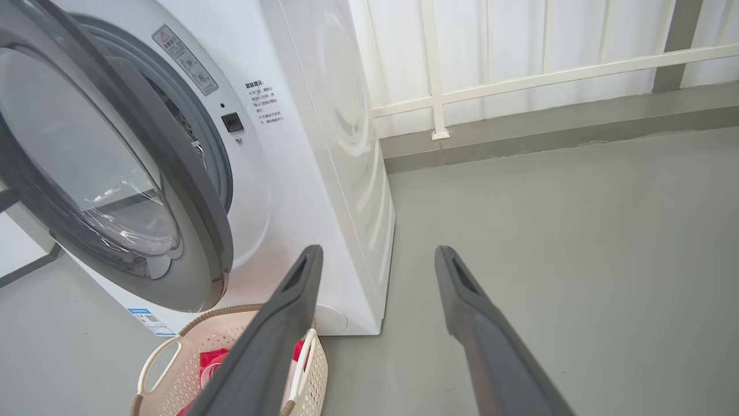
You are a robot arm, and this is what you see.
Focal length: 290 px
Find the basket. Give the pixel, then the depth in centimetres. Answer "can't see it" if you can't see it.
174,369, 47.1 cm

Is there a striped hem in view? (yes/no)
no

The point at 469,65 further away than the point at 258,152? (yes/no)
yes

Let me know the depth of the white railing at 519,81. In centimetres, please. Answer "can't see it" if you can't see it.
Roughly 97.6 cm from the viewpoint.

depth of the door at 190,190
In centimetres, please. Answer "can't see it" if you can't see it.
Roughly 25.9 cm from the viewpoint.

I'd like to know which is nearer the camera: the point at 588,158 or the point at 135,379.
The closer one is the point at 135,379.

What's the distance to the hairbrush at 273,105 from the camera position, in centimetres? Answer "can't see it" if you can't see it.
can't see it

